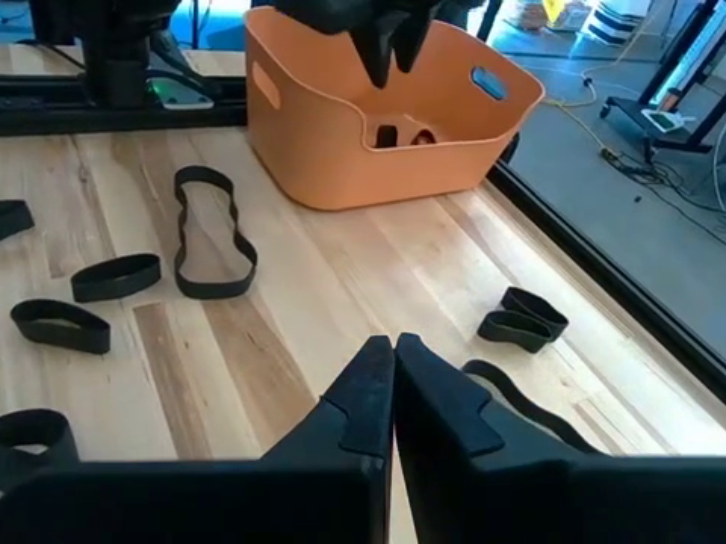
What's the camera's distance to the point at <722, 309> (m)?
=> 2.060 meters.
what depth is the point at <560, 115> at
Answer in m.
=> 3.174 meters.
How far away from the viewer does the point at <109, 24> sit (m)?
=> 0.392 meters.
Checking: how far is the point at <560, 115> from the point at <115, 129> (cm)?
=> 322.4 centimeters.
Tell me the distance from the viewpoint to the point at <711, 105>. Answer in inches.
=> 134.3 inches.
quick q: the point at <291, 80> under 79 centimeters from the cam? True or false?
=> True.
